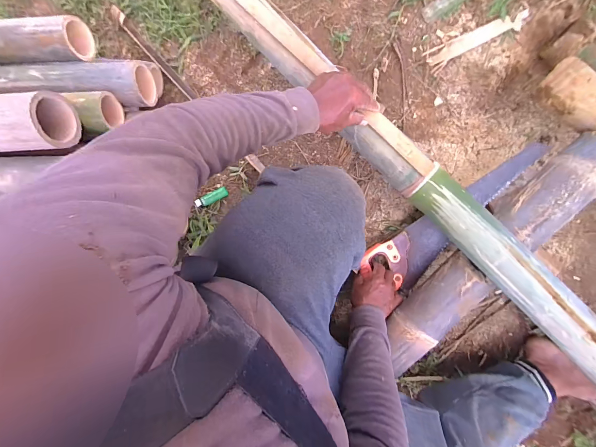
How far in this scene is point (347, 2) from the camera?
26.97 inches

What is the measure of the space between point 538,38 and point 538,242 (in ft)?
1.630

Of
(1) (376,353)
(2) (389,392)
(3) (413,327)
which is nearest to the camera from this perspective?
(2) (389,392)

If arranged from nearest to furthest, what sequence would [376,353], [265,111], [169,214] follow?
[169,214], [265,111], [376,353]

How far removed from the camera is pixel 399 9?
0.676m

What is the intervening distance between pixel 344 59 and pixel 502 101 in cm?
38.9

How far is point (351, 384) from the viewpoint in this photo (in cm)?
46.8

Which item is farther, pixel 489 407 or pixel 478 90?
pixel 478 90

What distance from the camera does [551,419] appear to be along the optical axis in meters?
0.715

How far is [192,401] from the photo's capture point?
15.7 centimetres

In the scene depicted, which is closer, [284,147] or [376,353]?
[376,353]

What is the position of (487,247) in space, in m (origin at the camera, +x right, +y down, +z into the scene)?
(0.317, 0.039, 0.480)

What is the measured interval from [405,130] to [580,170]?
1.077 ft

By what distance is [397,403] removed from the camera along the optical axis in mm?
441

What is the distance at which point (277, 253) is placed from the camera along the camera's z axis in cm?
30.3

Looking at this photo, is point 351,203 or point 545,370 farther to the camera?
point 545,370

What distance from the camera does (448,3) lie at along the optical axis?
0.674 m

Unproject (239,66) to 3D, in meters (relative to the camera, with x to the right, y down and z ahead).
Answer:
(-0.146, -0.388, 0.712)

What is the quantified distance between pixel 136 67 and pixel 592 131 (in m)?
0.870

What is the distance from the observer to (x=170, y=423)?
0.481 feet

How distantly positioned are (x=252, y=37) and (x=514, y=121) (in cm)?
62.7

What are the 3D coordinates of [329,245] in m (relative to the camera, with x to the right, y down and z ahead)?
(0.032, 0.022, 0.289)

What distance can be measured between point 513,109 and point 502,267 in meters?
0.431
